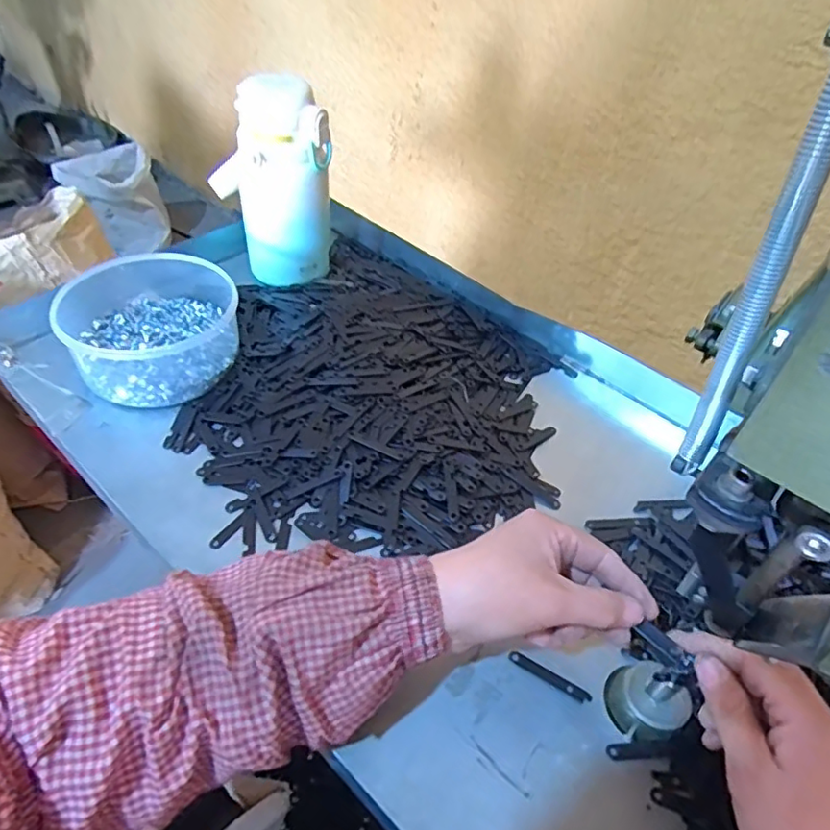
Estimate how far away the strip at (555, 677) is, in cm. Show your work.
Endpoints: (509, 654), (591, 701)
Actual size ≈ 5.9 cm
Size in pixels = sqrt((591 - 509)^2 + (701 - 654)^2) = 95 px
Focal length ≈ 590 px
Depth = focal length * actual size / size in pixels = 590 * 5.9 / 95 = 36.6 cm
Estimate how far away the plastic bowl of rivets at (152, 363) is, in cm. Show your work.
Endpoints: (49, 325), (237, 325)
Actual size ≈ 17.6 cm
Size in pixels = 237 - 49 = 188 px
Depth = focal length * actual size / size in pixels = 590 * 17.6 / 188 = 55.2 cm
